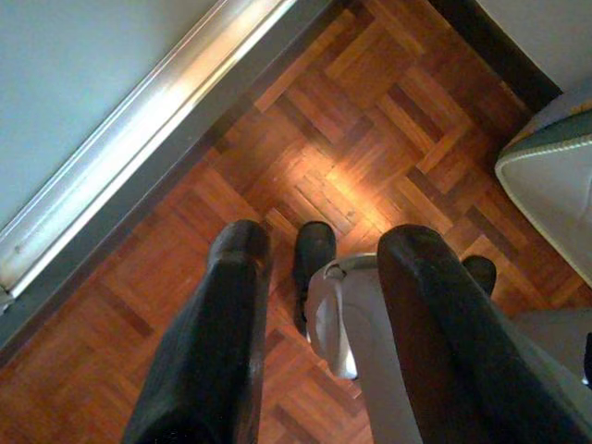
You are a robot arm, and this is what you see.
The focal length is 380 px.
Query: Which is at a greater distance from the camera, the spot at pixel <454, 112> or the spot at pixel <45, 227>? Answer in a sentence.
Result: I'd go with the spot at pixel <454, 112>.
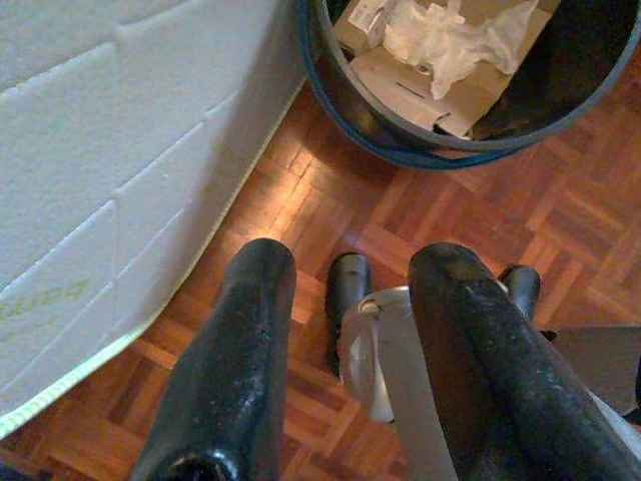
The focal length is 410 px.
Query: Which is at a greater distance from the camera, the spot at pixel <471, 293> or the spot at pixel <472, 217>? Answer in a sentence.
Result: I'd go with the spot at pixel <472, 217>.
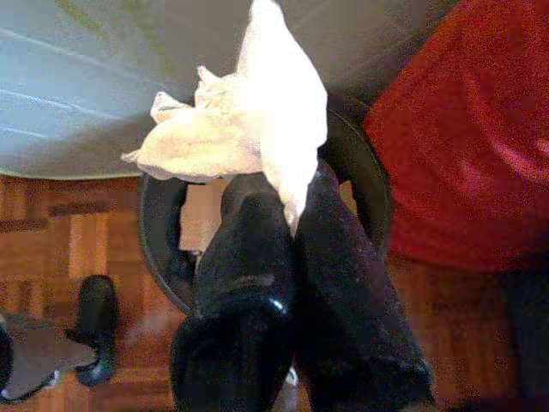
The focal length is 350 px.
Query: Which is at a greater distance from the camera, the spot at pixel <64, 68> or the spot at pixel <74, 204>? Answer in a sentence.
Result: I'd go with the spot at pixel <74, 204>.
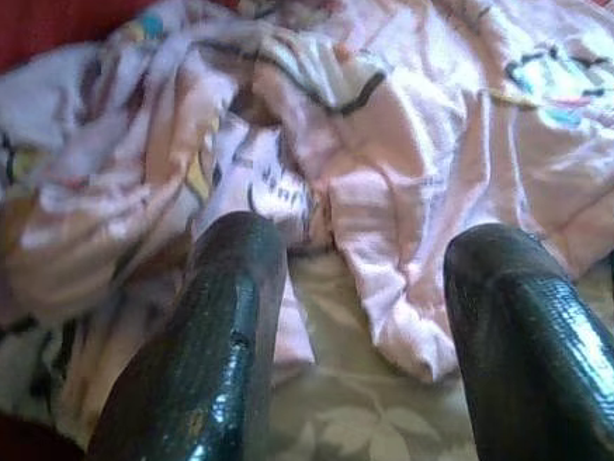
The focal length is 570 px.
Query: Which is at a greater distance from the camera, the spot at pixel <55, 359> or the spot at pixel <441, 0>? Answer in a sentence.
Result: I'd go with the spot at pixel <441, 0>.
